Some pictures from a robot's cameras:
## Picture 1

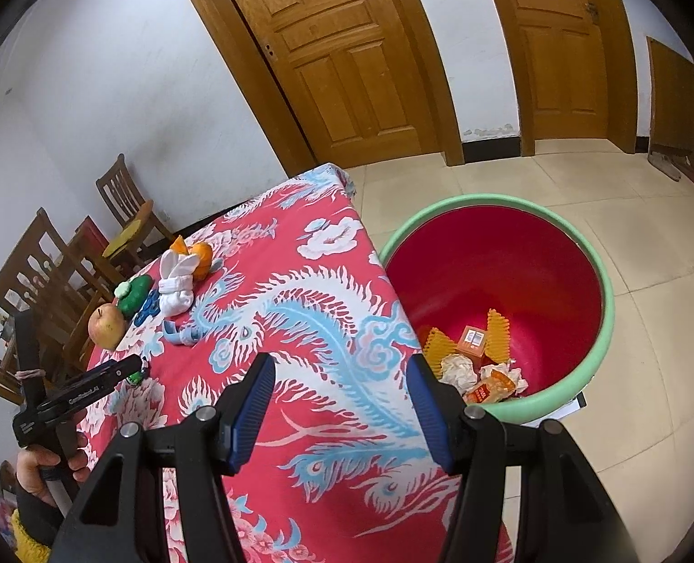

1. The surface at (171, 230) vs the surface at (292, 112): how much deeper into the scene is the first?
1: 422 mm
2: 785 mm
1
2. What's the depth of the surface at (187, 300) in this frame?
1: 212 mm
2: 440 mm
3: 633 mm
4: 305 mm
4
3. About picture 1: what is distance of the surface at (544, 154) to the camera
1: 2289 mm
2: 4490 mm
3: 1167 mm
3
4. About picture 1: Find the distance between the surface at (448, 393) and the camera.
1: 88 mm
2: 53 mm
1
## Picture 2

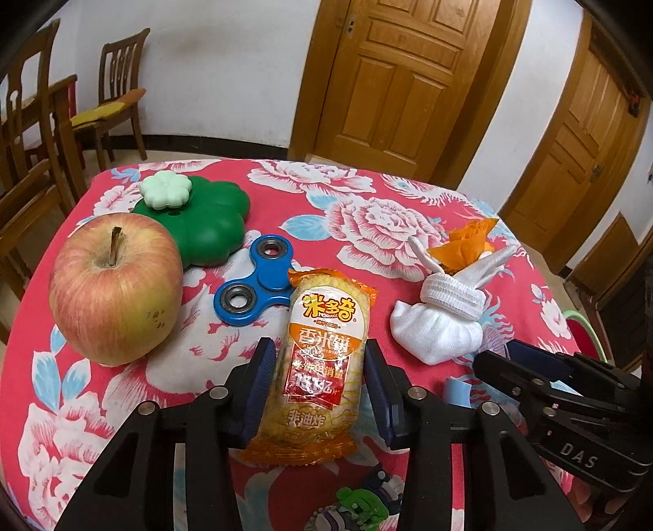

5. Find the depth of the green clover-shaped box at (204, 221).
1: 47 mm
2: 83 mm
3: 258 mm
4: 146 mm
4
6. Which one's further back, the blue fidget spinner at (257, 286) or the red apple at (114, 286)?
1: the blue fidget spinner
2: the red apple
1
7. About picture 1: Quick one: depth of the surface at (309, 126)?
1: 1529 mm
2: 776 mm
1
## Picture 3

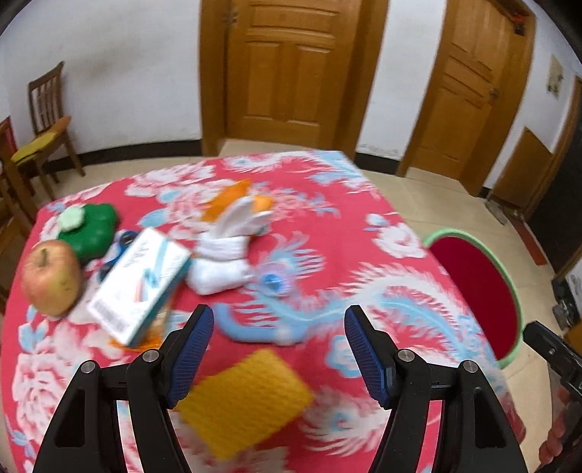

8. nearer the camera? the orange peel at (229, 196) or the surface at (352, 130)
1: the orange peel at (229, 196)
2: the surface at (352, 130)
1
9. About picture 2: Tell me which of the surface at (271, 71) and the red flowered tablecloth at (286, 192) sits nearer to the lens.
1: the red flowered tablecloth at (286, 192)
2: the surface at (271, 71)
1
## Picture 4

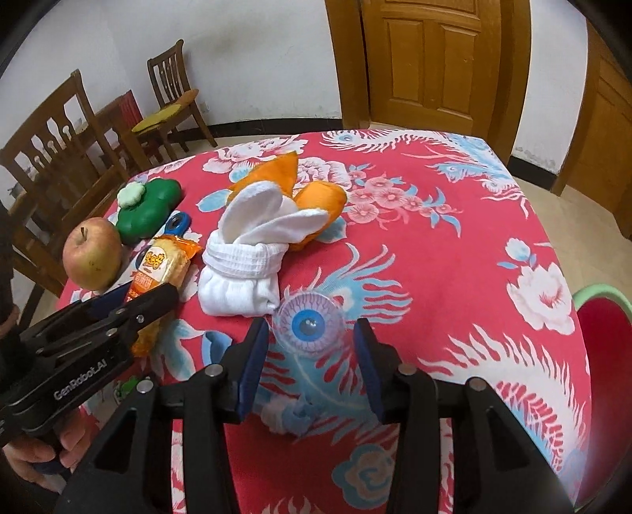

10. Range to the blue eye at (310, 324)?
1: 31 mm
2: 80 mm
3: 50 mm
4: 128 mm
4
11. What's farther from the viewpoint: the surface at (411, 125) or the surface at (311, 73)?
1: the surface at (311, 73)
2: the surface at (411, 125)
2
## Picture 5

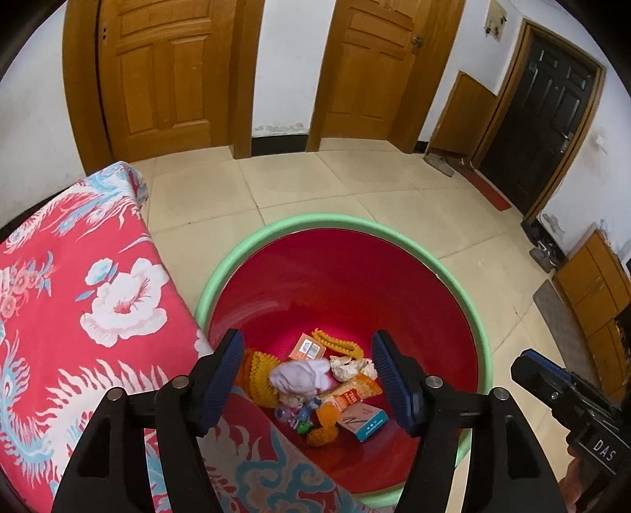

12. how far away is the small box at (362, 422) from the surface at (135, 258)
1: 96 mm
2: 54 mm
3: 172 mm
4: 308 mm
4
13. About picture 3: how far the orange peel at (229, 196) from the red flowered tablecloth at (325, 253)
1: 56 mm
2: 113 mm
2
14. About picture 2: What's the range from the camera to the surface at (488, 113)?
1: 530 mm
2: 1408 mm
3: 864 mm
3
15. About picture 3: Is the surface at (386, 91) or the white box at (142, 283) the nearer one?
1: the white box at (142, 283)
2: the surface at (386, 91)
1
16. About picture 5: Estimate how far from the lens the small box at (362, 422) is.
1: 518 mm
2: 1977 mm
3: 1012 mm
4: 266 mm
4
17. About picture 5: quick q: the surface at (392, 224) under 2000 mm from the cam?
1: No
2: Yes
2
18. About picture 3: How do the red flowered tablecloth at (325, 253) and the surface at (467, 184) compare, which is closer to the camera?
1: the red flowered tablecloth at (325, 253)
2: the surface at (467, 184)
1
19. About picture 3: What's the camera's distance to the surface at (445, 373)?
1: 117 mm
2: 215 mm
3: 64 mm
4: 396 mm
3
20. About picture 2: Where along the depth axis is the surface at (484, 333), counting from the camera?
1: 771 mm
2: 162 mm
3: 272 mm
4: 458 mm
2
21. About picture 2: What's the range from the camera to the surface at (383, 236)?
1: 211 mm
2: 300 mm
1
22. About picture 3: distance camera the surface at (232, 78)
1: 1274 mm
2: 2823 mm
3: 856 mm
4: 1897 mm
1
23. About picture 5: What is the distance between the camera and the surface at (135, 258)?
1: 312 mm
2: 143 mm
2
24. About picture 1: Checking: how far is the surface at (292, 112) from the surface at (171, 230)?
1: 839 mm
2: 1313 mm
2
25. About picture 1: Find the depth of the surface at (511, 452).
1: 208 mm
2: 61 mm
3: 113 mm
2
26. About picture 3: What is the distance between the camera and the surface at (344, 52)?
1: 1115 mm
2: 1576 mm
1
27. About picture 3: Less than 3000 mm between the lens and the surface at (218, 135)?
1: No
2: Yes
2
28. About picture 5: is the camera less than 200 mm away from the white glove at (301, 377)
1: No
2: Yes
1
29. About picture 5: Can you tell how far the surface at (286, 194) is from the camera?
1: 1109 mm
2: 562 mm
1
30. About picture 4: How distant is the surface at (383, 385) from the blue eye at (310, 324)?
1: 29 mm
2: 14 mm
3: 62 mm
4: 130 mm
3
